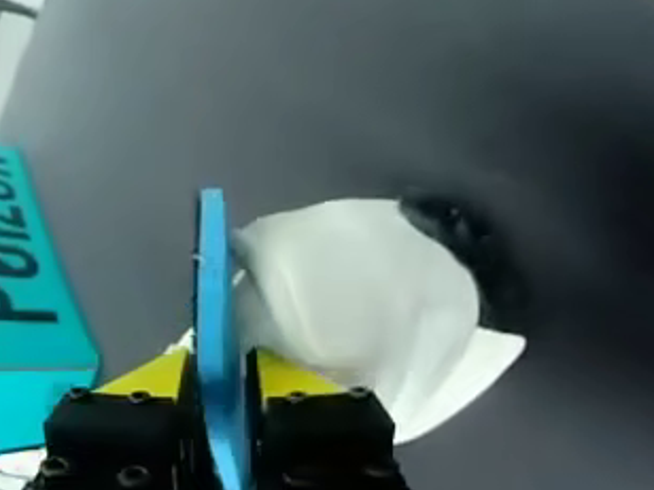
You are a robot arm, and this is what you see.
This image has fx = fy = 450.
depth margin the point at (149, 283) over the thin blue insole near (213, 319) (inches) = 8.3
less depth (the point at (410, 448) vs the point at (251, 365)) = point at (251, 365)
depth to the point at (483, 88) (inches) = 7.5
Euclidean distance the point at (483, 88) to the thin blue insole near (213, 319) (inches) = 6.3
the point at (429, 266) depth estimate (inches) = 5.5
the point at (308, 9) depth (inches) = 9.9
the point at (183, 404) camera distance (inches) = 3.5
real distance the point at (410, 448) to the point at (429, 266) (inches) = 4.2
